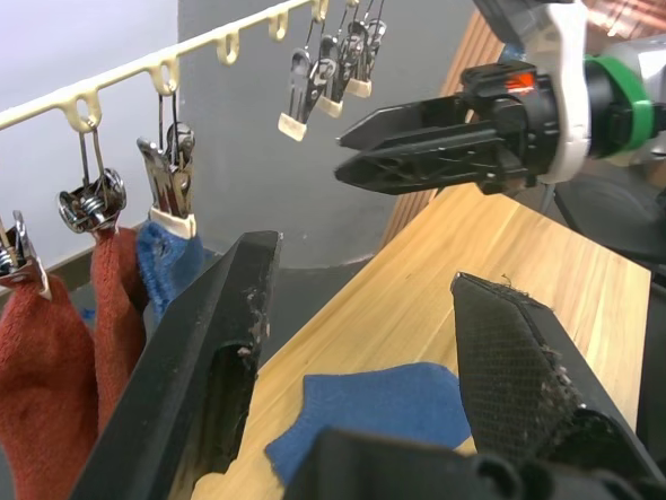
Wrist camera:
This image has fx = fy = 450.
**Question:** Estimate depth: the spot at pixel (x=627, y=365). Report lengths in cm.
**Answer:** Around 43.4 centimetres.

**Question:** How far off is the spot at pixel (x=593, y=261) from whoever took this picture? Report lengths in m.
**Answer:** Around 0.557 metres.

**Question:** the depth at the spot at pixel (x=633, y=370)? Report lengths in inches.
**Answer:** Around 16.8 inches.

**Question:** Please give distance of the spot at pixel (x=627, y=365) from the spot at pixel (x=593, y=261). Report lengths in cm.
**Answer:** Around 16.3 centimetres.

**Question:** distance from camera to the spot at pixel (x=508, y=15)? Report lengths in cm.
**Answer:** Around 19.6 centimetres.

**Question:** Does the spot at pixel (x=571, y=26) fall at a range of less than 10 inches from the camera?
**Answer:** Yes.

